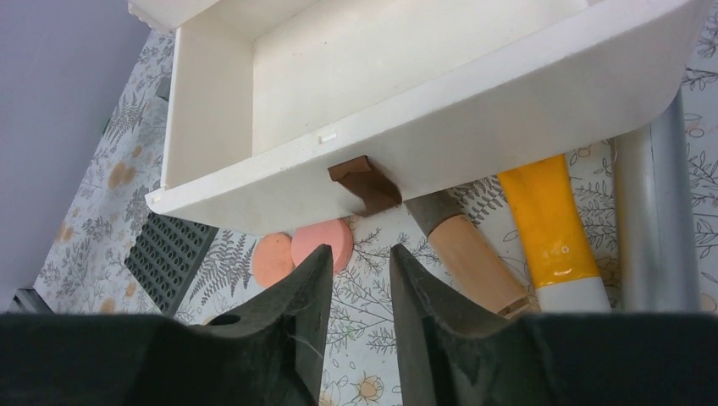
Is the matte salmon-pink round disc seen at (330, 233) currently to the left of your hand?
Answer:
yes
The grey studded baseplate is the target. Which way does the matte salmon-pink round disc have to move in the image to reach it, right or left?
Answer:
left
